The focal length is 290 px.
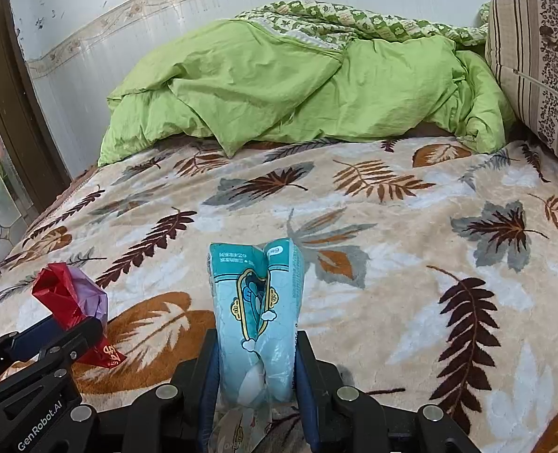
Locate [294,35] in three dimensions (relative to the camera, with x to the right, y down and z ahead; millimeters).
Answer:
(46, -442, 555)

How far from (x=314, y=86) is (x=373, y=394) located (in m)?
0.577

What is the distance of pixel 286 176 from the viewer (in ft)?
1.524

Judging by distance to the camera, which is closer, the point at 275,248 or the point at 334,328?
the point at 275,248

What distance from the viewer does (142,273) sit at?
0.308 meters

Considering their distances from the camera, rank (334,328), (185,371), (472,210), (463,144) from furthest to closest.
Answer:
(463,144) → (472,210) → (334,328) → (185,371)

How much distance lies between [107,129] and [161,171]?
36.5 cm

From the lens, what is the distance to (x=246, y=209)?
397 mm

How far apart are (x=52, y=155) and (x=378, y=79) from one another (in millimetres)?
1178

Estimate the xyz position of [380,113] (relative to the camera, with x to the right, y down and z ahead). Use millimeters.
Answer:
(214, -240, 549)

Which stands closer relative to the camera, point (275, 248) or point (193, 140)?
point (275, 248)

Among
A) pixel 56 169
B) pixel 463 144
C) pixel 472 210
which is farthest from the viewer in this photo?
pixel 56 169

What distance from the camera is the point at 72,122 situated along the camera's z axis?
0.932m

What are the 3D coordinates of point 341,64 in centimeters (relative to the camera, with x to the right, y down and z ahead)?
(14.6, -36.9, 56.9)

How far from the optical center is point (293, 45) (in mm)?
567

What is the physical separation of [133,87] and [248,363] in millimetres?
785

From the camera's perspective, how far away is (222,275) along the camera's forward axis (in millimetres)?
114

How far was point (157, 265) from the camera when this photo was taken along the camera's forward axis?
0.320m

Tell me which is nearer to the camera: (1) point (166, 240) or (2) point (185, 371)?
(2) point (185, 371)

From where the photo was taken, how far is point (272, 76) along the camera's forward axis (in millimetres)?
560

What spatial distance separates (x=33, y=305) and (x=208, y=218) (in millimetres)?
286

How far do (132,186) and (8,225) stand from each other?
65.2 cm

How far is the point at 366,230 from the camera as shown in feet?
1.054
